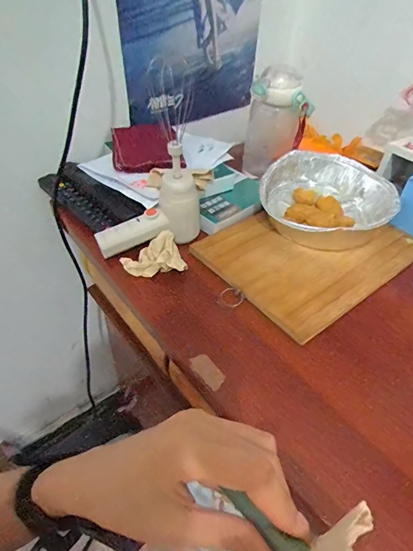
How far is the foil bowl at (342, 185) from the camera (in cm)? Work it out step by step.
Opposite edges: (260, 202), (400, 202)
Real size ~ 21.1 cm
Size in the image = 400 - 260 = 140 px
Focal length ~ 380 px
Depth = focal length * real size / size in the image = 380 * 21.1 / 140 = 57.3 cm
